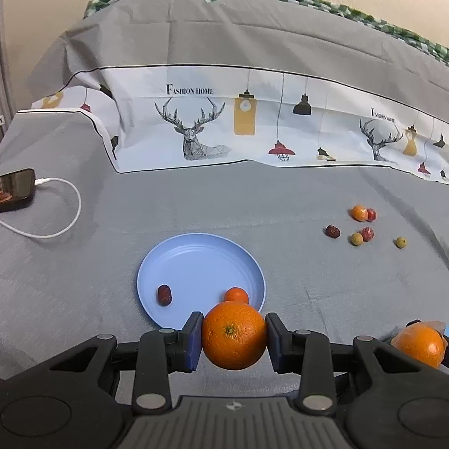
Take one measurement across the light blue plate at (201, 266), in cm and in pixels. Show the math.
Physical size ≈ 19.4 cm
Edges: (137, 292), (257, 264)
Size in pixels = √((257 − 137)² + (292 − 264)²) = 123 px
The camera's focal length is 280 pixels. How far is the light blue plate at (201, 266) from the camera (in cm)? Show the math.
Depth = focal length × physical size / size in pixels = 280 × 19.4 / 123 = 44.2 cm
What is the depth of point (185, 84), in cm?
63.4
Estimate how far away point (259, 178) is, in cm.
65.4
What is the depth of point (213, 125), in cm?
71.1
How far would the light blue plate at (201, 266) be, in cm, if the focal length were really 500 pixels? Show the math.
Depth = focal length × physical size / size in pixels = 500 × 19.4 / 123 = 78.9 cm
